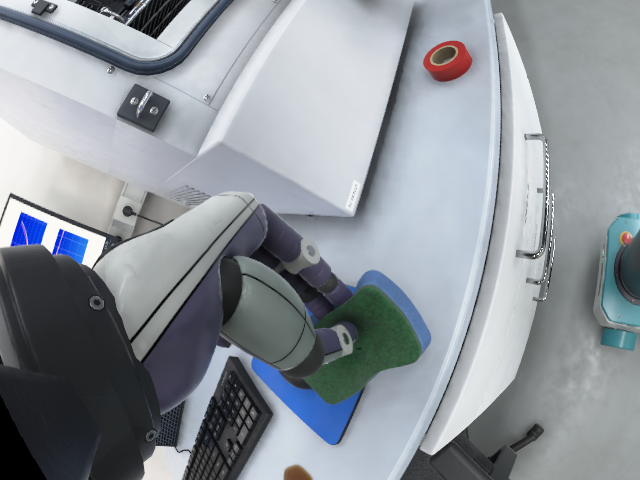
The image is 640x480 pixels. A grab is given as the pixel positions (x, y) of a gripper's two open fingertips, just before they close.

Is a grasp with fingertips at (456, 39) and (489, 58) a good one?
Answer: No

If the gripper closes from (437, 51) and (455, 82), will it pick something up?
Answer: Yes

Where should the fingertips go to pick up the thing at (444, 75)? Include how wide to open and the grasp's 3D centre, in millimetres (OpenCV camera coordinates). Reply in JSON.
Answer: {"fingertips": [[423, 77], [476, 49]], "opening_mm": 83, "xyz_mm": [164, -223, 270]}

